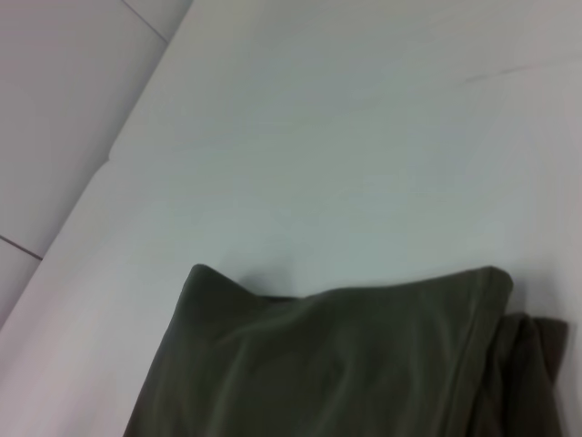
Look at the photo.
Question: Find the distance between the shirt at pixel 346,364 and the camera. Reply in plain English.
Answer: 28.1 cm.

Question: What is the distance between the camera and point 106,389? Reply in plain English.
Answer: The camera is 46.5 cm from point 106,389.

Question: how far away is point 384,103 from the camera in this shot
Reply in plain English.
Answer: Close to 42.6 cm.

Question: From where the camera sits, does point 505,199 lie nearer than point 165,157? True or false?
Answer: true

